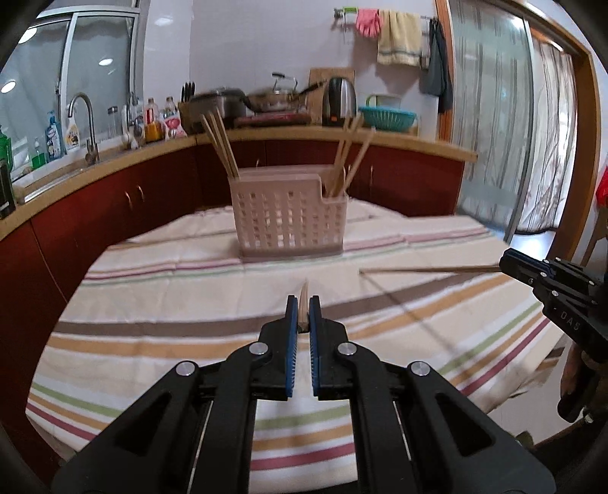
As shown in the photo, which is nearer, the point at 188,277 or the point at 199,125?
the point at 188,277

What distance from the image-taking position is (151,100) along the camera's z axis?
917 millimetres

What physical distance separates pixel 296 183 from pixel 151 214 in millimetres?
710

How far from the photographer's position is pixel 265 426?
17.0cm

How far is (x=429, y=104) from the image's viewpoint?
82.2 cm

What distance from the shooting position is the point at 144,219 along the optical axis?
0.721 metres

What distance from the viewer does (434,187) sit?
71.5 cm

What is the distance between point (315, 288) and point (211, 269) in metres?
0.182

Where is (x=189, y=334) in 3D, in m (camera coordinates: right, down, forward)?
(-0.147, 0.114, 0.259)

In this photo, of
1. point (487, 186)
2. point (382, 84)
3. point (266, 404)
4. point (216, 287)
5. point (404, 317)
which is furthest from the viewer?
point (487, 186)

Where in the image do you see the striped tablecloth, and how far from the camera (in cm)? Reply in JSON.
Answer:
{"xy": [189, 304], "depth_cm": 30.5}

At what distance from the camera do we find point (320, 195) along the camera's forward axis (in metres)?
0.347

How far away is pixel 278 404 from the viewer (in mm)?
192

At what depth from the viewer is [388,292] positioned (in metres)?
0.331

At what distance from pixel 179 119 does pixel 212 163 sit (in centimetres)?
44.9

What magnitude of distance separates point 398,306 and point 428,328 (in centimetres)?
5.5

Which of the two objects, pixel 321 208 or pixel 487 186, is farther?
pixel 487 186

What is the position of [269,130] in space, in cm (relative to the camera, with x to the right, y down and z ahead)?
(-12.6, -42.6, 78.5)
